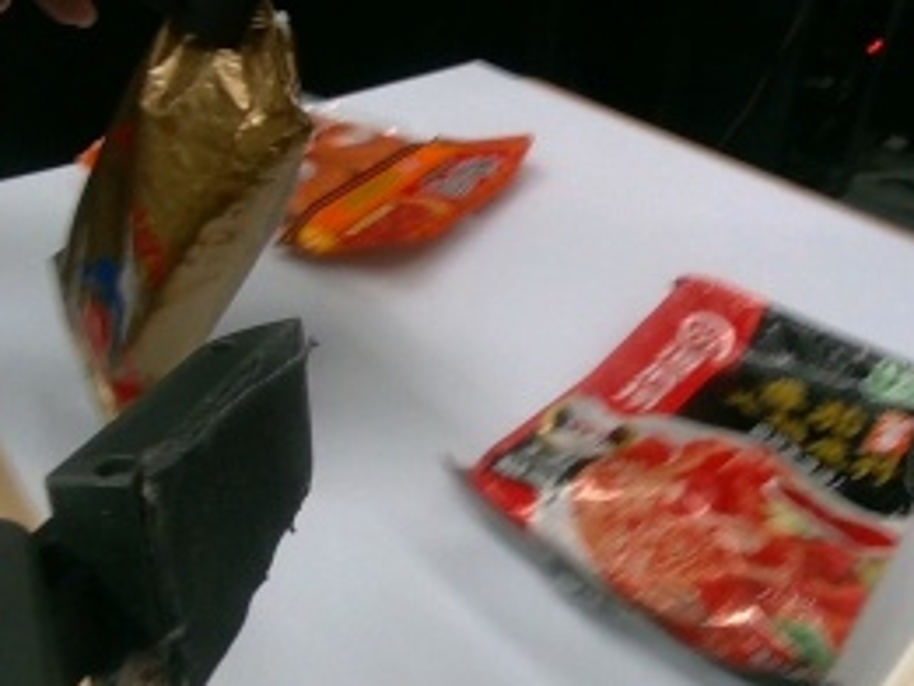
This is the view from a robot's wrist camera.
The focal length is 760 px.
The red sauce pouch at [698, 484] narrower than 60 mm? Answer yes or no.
No
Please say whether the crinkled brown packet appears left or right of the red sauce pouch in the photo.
left
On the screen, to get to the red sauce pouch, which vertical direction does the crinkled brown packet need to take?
down
